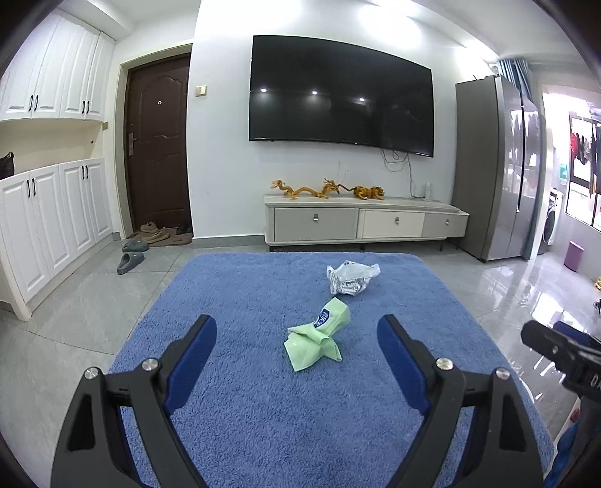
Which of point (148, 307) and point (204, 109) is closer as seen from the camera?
point (148, 307)

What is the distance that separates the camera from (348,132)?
1514mm

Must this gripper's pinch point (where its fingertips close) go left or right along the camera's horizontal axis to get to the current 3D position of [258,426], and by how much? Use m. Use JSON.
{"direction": "left", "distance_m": 0.039}

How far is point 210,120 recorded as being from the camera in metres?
1.39

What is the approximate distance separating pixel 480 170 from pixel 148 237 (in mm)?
3119

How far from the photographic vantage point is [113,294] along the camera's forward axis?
111.8cm

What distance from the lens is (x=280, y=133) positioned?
1449 millimetres

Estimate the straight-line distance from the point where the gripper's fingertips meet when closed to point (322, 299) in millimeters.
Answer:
270

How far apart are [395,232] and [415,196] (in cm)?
52.8

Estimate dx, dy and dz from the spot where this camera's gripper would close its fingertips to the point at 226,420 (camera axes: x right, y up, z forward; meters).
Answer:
(-0.073, -0.140, 0.055)

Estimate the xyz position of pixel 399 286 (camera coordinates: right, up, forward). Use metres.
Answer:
(0.205, -0.067, 0.427)

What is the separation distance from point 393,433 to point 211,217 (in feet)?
5.80

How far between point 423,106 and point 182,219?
254.9 centimetres

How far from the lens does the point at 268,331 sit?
1.050 feet

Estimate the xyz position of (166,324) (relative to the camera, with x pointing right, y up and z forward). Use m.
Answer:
(-0.209, -0.114, 0.315)

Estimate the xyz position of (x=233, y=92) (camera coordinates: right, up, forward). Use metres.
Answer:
(-0.458, 1.159, 1.324)

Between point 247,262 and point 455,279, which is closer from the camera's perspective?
point 247,262

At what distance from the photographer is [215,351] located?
0.909 feet

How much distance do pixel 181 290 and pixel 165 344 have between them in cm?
14.7

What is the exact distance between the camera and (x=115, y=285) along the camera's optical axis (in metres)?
1.22

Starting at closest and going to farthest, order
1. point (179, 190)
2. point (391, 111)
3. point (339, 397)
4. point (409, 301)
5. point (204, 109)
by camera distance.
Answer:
point (339, 397), point (409, 301), point (204, 109), point (391, 111), point (179, 190)

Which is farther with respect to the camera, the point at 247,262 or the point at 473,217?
the point at 473,217

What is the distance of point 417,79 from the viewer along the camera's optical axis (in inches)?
52.99

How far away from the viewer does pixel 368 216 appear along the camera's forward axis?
5.142 feet

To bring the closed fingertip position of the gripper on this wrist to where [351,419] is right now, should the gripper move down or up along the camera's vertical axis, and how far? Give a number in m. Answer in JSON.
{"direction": "down", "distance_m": 0.139}

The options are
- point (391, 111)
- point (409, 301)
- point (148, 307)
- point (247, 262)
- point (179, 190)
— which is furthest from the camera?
point (179, 190)

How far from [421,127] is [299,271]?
185.9cm
